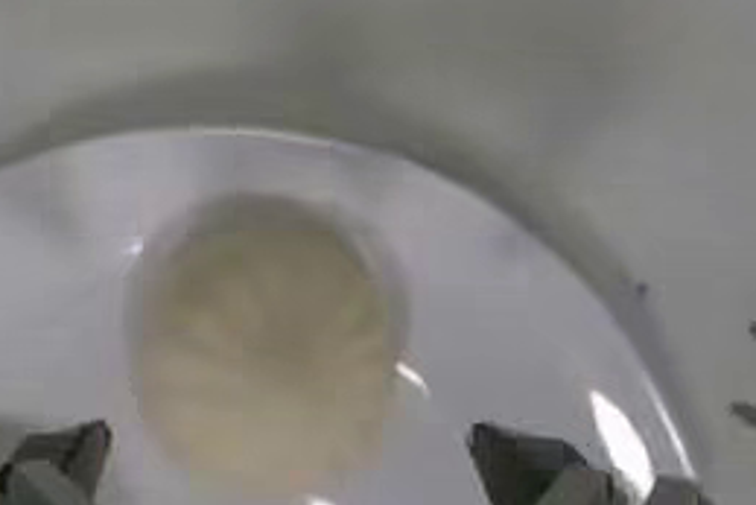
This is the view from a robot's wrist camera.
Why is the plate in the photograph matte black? The plate is not matte black; it is white and glossy.
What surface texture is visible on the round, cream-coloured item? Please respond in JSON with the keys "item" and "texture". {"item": "round cream-coloured item", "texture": "folds or ridges radiating from the centre"}
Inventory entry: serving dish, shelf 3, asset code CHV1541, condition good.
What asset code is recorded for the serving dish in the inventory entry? The recorded asset code is CHV1541.
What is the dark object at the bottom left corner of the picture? It appears to be one of the gripper's fingers.
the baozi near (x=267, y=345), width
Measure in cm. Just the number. 8.5
